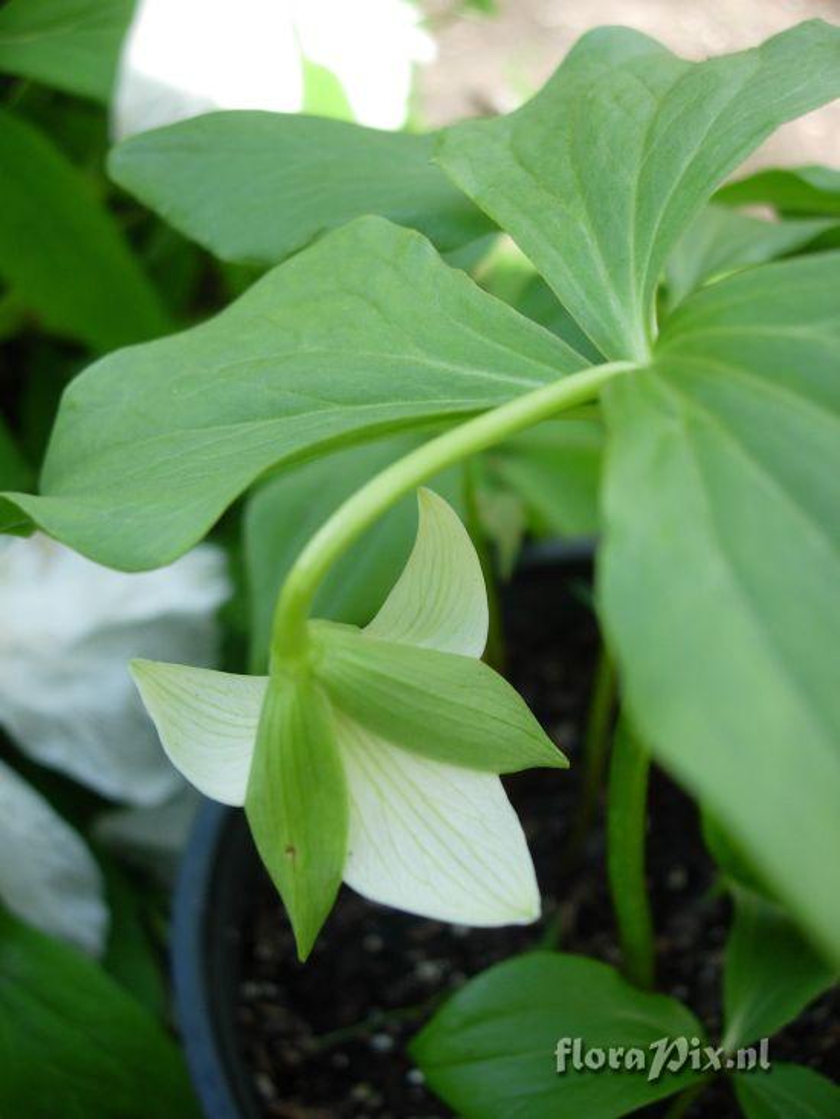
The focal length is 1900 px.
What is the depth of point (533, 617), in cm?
44.0
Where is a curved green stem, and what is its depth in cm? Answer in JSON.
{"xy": [410, 481], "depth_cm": 21.5}
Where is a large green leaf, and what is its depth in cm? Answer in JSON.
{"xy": [289, 182], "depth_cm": 31.7}
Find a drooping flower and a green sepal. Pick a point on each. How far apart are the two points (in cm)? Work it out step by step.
Drooping flower: at (376, 751), depth ≈ 23.9 cm
Green sepal: at (300, 802), depth ≈ 23.3 cm
Offset across the image ≈ 1.1 cm
Depth offset = 23.9 − 23.3 = 0.6 cm
Distance = √(offset across the image² + depth offset²) = √(1.1² + 0.6²) = 1.3 cm
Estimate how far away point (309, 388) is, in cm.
25.9
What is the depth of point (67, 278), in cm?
42.0
